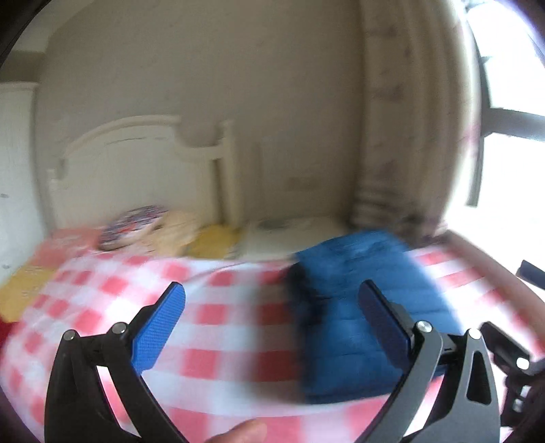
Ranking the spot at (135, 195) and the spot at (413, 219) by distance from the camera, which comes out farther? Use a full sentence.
Ranking the spot at (135, 195) and the spot at (413, 219) by depth, the farther comes out as the spot at (135, 195).
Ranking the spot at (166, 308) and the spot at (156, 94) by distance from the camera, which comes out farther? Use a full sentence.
Ranking the spot at (166, 308) and the spot at (156, 94) by depth, the farther comes out as the spot at (156, 94).
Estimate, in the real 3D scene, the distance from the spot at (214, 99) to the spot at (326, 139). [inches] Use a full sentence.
The estimated distance from the spot at (326, 139) to the spot at (214, 99) is 24.9 inches.
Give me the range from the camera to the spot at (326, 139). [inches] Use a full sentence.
Measured from the camera, the spot at (326, 139) is 41.3 inches away.
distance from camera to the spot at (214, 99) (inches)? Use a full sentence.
The photo places the spot at (214, 99) at a depth of 36.5 inches.
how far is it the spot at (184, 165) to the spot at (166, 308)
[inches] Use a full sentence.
The estimated distance from the spot at (166, 308) to the spot at (184, 165) is 41.9 inches.
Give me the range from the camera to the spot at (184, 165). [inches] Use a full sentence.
The scene depth at the spot at (184, 165) is 39.7 inches.
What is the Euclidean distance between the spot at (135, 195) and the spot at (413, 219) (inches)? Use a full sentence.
The 3D distance between the spot at (135, 195) and the spot at (413, 219) comes to 54.5 inches.
